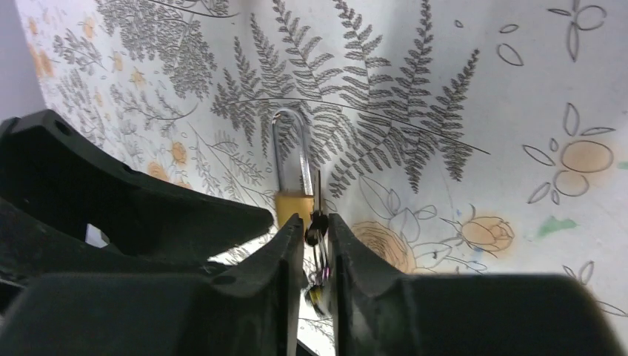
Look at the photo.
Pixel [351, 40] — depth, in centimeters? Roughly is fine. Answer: 14 cm
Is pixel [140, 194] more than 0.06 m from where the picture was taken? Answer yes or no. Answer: yes
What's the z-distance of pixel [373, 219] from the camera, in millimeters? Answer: 162 mm
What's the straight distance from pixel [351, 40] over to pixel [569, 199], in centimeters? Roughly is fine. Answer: 10 cm
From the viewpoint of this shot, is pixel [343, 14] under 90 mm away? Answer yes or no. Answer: no
